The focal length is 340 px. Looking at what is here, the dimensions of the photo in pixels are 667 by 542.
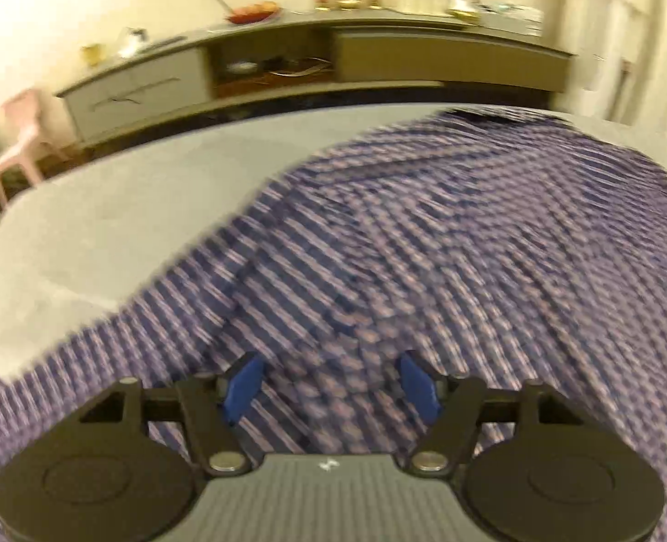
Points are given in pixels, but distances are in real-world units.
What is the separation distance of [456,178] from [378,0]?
1.370 m

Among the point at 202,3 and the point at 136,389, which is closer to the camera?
the point at 136,389

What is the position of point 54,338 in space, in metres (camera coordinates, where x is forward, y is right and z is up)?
(0.183, -0.204, -0.047)

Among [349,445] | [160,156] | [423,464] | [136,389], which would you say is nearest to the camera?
[423,464]

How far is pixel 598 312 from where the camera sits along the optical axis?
175mm

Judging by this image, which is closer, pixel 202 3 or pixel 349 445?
pixel 349 445

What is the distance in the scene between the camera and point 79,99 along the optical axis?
90.2 centimetres

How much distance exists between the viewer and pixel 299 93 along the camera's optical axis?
3.737 feet

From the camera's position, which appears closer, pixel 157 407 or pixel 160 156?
pixel 157 407

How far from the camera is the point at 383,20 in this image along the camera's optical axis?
984 millimetres

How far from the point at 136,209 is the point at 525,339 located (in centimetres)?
31.8

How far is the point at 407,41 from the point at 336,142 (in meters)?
1.049

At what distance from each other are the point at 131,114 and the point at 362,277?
128.8cm

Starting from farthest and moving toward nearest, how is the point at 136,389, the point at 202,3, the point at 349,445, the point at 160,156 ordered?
the point at 202,3 → the point at 160,156 → the point at 349,445 → the point at 136,389

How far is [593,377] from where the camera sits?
14.6cm

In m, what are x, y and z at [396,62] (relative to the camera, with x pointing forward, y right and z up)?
(1.085, 0.236, 0.781)

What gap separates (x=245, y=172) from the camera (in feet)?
0.940

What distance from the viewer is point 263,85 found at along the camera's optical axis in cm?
112.8

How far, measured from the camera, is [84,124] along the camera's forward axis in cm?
98.3

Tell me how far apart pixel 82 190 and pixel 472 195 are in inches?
15.76

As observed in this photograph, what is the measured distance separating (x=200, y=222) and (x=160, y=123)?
1.128m

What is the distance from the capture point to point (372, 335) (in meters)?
0.173

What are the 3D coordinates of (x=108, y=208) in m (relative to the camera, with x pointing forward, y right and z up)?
(0.273, -0.216, 0.063)
